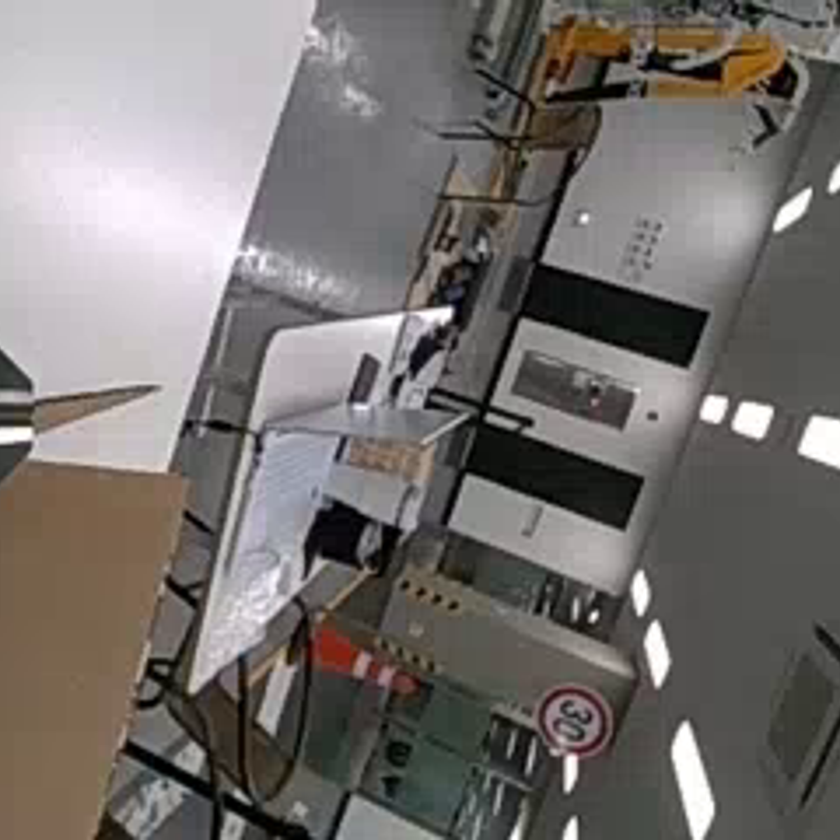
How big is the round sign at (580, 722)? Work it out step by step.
Actual size ≈ 41.8 cm
Endpoints: (540, 722), (610, 722)
Size in the image = 610 − 540 = 70 px
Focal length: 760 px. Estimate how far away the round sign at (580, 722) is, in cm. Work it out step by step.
Distance = focal length × actual size ÷ size in the image = 760 × 41.8 ÷ 70 = 453.8 cm
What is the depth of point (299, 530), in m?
1.37
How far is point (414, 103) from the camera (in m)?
3.49
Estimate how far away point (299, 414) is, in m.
1.20
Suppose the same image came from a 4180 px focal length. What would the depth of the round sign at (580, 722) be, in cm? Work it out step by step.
Distance = focal length × actual size ÷ size in the image = 4180 × 41.8 ÷ 70 = 2496.1 cm
